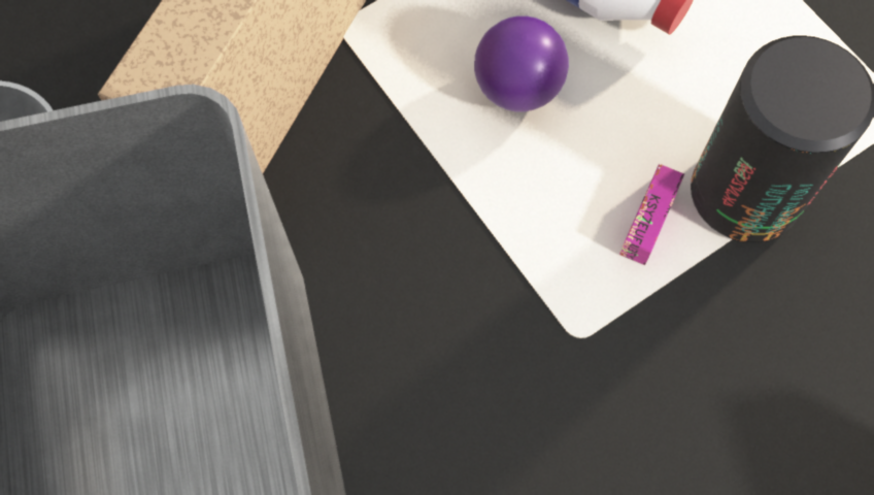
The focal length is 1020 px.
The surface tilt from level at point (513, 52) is 22°.
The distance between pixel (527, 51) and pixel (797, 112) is 16.0 cm.
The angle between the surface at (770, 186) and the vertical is 0°.
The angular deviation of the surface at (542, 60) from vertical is 55°.
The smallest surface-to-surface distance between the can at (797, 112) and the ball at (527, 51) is 9.1 cm.
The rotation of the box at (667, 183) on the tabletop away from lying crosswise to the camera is 65°.
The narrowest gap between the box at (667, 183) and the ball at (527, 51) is 7.3 cm.
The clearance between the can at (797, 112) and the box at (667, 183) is 0.7 cm.
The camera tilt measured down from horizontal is 68°.
